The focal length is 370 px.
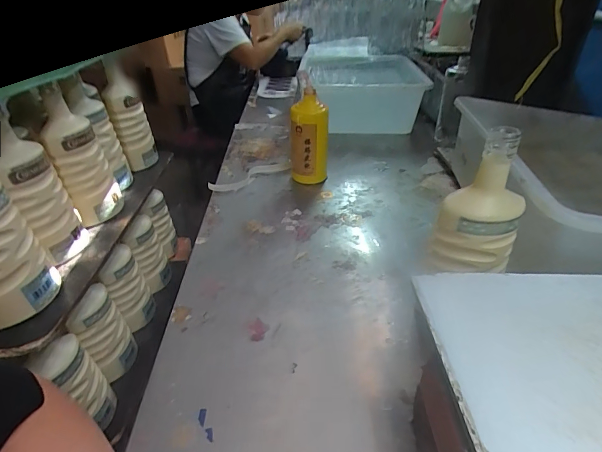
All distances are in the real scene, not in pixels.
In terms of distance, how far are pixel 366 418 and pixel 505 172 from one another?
30.8cm

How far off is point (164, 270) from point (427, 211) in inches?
23.92

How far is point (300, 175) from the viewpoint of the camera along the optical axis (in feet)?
2.670

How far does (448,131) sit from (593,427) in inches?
31.29

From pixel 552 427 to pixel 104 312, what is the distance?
63.7 centimetres

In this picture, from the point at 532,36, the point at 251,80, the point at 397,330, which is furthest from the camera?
the point at 251,80

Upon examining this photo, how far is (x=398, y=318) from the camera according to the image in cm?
52.5

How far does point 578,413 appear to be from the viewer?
27.8cm

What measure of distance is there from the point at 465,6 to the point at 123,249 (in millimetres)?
1389

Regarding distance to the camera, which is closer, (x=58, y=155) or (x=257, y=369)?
(x=257, y=369)

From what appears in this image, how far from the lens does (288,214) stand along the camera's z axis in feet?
2.377

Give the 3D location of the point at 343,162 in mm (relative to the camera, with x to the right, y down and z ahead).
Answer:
(106, -158, 926)

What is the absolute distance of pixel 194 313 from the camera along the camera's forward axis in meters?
0.519

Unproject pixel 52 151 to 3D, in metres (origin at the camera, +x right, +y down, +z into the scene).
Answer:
(-0.367, -0.110, 0.552)

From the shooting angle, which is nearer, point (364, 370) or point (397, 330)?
point (364, 370)

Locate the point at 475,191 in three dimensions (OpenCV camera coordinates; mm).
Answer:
(201, -39, 430)

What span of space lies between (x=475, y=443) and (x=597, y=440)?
85 mm

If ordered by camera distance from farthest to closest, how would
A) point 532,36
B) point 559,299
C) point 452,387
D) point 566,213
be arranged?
point 532,36 → point 566,213 → point 559,299 → point 452,387

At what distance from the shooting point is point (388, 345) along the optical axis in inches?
19.17

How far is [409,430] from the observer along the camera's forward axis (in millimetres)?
390

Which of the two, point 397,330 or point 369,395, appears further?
point 397,330

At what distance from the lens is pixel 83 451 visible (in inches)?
10.53

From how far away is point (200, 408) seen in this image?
40.3 centimetres
